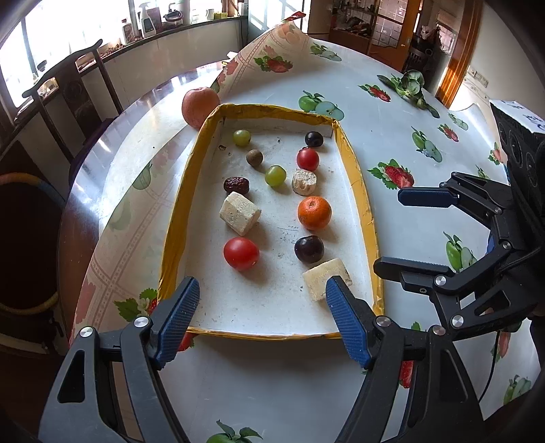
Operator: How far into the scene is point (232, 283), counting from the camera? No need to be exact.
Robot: 19 cm
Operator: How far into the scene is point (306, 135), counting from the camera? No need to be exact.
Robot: 29 cm
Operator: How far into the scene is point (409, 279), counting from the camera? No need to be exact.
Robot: 10 cm
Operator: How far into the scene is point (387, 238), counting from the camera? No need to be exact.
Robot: 23 cm
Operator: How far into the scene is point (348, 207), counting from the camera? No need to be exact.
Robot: 24 cm
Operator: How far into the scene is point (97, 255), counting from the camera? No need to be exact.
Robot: 14 cm
